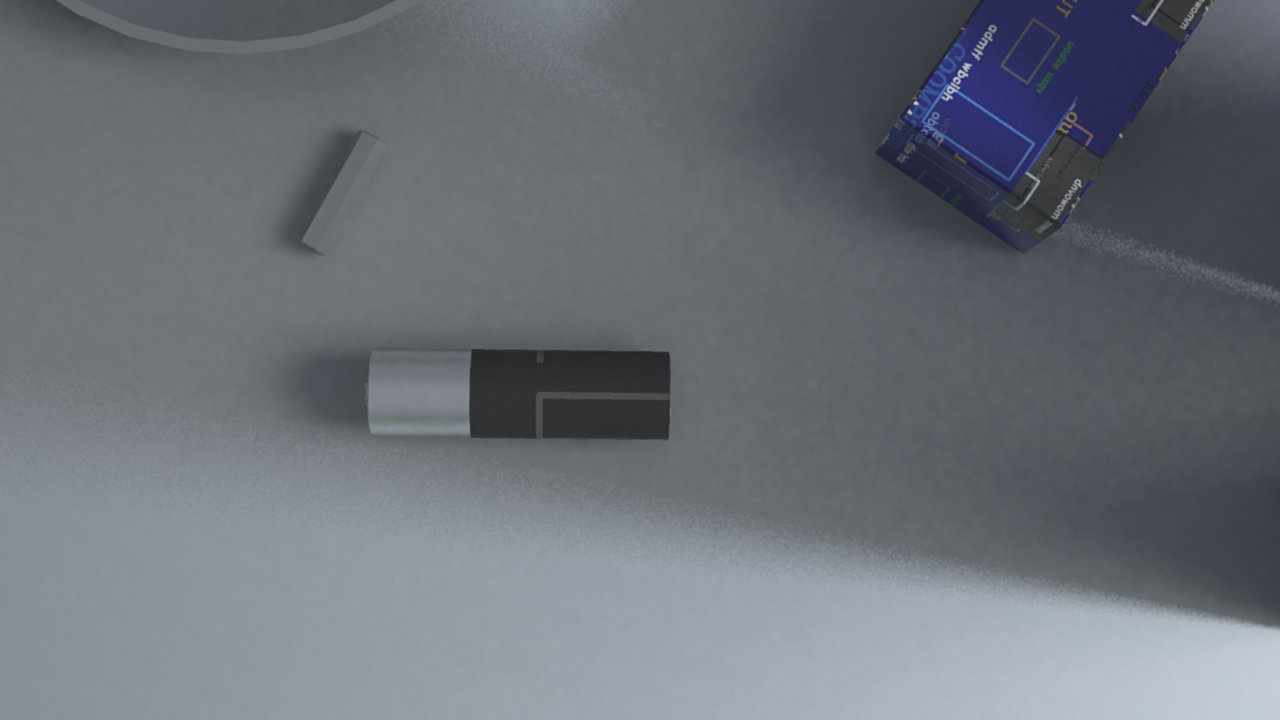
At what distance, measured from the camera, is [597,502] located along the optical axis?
18.97 inches

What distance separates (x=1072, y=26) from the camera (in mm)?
455

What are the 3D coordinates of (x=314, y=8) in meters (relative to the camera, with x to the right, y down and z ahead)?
(-0.077, -0.083, 0.473)

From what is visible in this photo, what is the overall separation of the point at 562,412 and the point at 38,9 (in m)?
0.164

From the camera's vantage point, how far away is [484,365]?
46.5 centimetres

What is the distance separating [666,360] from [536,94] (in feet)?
0.249

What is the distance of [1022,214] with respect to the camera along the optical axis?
1.508ft

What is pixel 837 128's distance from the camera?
0.492 m

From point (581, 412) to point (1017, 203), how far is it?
110mm

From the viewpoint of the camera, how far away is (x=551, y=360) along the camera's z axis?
0.467m

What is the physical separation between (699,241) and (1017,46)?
0.089 meters

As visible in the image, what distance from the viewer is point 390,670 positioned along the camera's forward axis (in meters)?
0.477

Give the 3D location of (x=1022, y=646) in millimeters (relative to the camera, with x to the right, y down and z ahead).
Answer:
(91, 69, 481)

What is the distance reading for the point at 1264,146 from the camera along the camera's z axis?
0.495m
